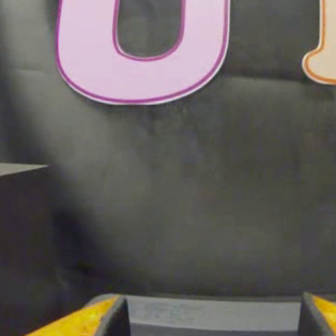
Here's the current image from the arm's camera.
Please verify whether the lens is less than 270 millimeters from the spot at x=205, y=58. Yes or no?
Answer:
no
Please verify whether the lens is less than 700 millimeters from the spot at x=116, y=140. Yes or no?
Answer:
yes
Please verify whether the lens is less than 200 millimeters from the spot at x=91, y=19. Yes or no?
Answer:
no
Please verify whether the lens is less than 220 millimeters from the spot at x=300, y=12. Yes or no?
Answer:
no
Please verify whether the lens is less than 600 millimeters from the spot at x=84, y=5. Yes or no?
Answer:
yes
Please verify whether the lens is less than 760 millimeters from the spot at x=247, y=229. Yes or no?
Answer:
yes
